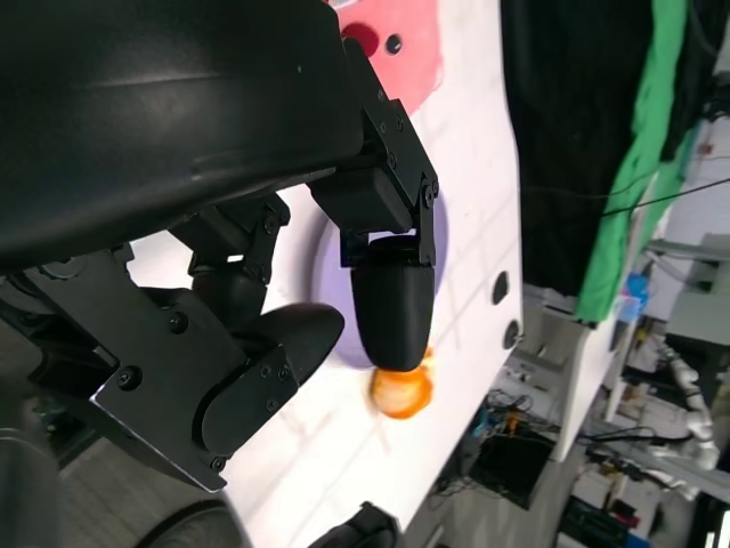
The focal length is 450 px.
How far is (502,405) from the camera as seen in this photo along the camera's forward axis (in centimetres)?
270.7

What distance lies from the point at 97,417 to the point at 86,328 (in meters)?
0.018

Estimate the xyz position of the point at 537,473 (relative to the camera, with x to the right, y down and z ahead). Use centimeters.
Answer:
(98.2, 117.5, 264.9)

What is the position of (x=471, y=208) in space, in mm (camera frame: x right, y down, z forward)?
(128, -84, 579)

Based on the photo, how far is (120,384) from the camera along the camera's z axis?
0.258ft

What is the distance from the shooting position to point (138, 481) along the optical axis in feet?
3.684

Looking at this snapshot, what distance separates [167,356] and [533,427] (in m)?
3.052

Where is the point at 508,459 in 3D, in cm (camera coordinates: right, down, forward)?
(83.6, 113.2, 274.7)

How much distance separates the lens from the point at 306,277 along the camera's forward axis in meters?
0.371

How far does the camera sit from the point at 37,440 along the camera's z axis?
0.428m

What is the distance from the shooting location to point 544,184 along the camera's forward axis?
3.059 ft

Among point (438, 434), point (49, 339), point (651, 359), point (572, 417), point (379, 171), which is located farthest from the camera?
point (651, 359)

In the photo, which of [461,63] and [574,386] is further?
[574,386]

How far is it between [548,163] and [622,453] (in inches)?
85.00

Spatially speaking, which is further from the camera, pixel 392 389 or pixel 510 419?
pixel 510 419

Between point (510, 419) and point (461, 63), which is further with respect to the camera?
point (510, 419)

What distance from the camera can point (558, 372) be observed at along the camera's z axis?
140.5 centimetres

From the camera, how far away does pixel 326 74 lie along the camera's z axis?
0.083 meters

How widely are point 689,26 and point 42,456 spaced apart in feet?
3.867

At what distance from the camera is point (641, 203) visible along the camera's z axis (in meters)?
0.980

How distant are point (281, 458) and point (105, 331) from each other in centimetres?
37.3

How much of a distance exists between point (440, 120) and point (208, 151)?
0.447 metres

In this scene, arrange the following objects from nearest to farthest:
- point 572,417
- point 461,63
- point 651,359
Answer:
point 461,63 → point 572,417 → point 651,359
